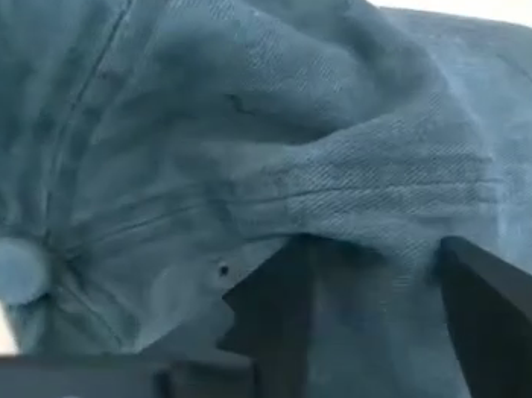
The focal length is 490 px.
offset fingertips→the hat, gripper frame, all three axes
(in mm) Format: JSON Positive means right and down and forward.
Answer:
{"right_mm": -47, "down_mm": -32, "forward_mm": 12}
